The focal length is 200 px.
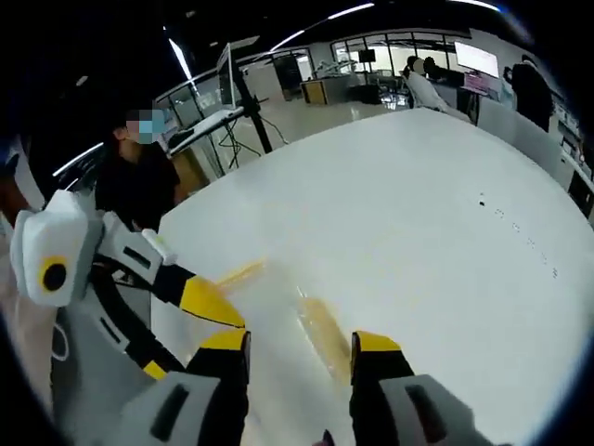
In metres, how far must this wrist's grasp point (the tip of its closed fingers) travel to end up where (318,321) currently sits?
0.070

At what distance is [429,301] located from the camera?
16.7 cm

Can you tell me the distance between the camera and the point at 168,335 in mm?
208

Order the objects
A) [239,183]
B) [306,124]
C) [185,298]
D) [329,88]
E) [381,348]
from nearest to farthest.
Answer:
1. [381,348]
2. [185,298]
3. [239,183]
4. [306,124]
5. [329,88]

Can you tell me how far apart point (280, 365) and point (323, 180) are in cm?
31.1

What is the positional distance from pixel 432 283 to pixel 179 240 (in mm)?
433

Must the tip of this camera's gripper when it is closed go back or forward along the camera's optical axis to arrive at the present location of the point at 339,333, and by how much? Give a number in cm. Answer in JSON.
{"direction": "forward", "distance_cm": 4.8}

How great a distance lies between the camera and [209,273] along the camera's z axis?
268mm

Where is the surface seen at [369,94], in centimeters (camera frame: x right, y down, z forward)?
(159.1, -318.8, 327.0)

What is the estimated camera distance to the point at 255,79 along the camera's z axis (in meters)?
4.117

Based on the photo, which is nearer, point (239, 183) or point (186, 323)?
point (186, 323)

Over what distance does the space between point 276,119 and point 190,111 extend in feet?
9.260

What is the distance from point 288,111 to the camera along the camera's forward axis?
3.959m

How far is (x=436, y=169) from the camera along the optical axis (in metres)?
0.310

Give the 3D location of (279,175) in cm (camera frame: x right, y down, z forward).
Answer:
(-4.1, -13.7, 41.2)

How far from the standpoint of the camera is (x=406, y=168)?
1.085ft

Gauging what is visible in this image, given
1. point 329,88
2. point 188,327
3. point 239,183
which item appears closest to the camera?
point 188,327

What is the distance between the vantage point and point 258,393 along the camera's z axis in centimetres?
14.6

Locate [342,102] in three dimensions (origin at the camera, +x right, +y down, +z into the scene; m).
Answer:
(1.023, -3.160, 3.702)

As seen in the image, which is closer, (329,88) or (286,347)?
(286,347)

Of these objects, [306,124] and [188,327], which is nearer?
[188,327]

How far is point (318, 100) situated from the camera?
3.732 m

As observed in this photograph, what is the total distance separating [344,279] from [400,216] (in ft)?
0.426

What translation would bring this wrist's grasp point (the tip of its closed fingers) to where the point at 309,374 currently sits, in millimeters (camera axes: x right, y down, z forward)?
(-1, 75, 25)

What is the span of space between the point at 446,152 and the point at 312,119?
10.810 feet

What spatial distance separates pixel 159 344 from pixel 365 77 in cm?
522.4

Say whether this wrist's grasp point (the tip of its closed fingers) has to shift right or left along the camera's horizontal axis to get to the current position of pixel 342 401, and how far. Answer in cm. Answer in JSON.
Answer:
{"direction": "right", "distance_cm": 2.9}
